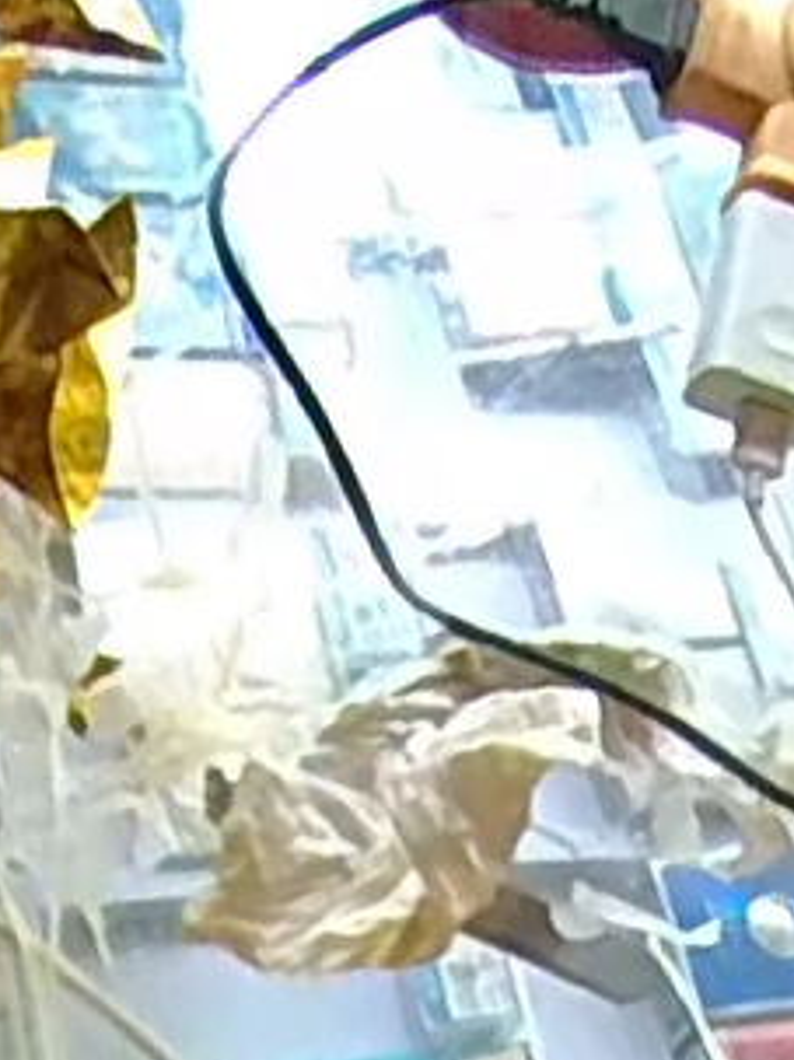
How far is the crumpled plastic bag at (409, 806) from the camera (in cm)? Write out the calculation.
Opposite edges: (191, 931), (682, 675)
Physical span ≈ 12.3 cm
Span in the image = √((682 - 191)² + (931 - 675)²) = 554 px
Focal length ≈ 2200 px
Distance = focal length × physical span / span in the image = 2200 × 12.3 / 554 = 48.8 cm
